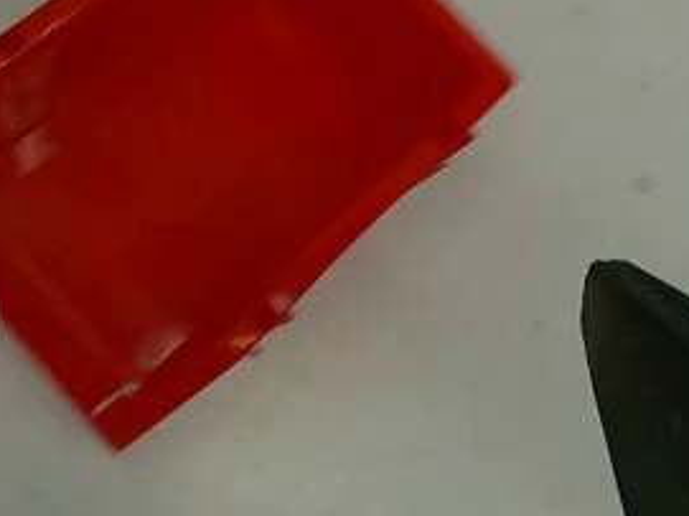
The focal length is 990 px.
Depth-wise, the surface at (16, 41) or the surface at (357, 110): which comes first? The surface at (16, 41).
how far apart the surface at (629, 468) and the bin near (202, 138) 27.4 centimeters.
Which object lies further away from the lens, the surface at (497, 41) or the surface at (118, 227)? The surface at (497, 41).
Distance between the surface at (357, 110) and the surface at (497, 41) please 7.6 centimeters.
